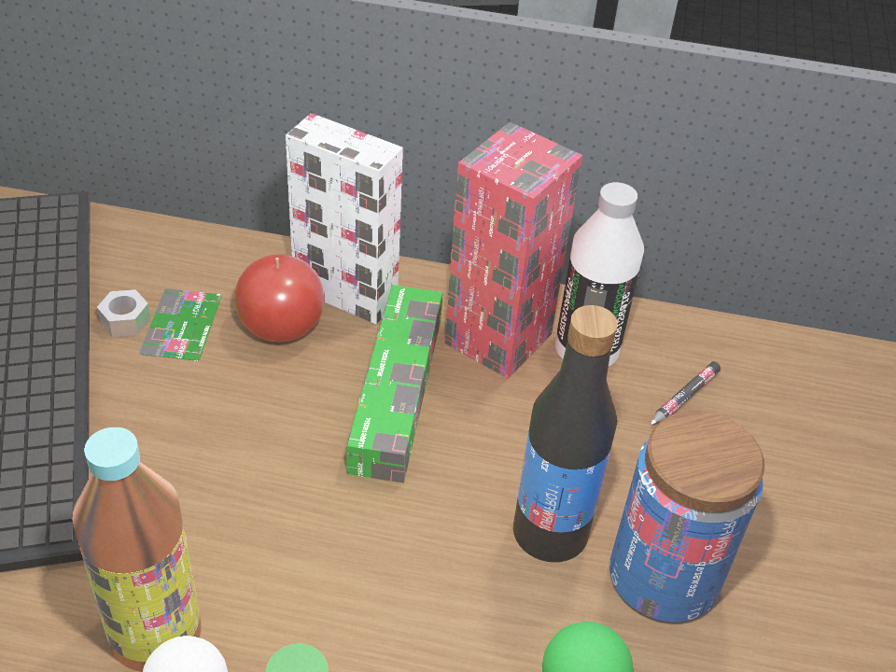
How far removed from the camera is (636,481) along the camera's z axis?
785mm

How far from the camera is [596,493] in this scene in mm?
832

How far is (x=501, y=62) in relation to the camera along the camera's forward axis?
127.3cm

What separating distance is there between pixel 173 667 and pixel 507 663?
234 millimetres

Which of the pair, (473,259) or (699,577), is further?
(473,259)

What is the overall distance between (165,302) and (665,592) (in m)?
0.53

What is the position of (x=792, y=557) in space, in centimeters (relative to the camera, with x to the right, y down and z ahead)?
(27.0, 17.4, 89.2)

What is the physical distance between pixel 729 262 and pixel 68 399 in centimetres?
82.1

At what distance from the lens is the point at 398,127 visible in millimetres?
1362

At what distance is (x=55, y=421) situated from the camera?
92.4 cm

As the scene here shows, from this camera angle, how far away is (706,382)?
101.1 cm

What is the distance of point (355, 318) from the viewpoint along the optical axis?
1.05 m

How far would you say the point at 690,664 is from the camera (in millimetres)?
822

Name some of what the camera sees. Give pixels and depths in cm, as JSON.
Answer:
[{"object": "pen", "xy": [687, 392], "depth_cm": 99.6}, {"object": "nut", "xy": [123, 305], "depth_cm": 103.4}]

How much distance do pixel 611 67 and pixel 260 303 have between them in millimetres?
513

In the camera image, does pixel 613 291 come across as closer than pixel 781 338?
Yes

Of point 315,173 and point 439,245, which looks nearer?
point 315,173

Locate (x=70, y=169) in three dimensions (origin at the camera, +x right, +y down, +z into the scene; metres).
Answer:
(-0.501, -0.221, 1.512)
